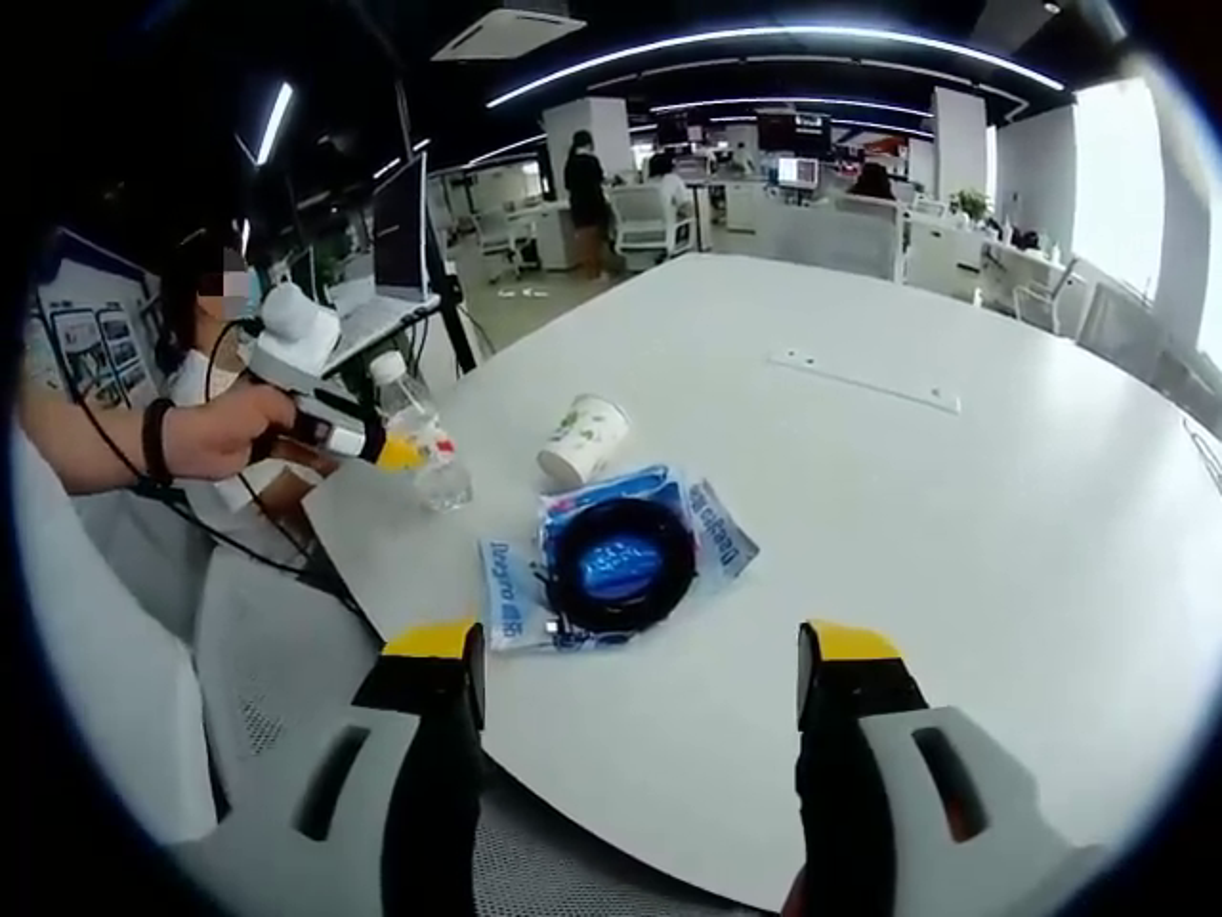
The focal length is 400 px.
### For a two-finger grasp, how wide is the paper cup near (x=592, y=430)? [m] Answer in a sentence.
The breadth of the paper cup near (x=592, y=430) is about 0.059 m.

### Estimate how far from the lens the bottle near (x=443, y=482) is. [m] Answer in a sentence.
The bottle near (x=443, y=482) appears at a camera distance of 0.361 m.

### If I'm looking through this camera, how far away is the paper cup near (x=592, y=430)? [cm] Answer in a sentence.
The paper cup near (x=592, y=430) appears at a camera distance of 38.1 cm.

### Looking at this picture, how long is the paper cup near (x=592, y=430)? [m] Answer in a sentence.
The physical length of the paper cup near (x=592, y=430) comes to roughly 0.091 m.

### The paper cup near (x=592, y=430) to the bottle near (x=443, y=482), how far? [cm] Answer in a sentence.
Measured point to point, the paper cup near (x=592, y=430) and the bottle near (x=443, y=482) are 15.5 cm apart.

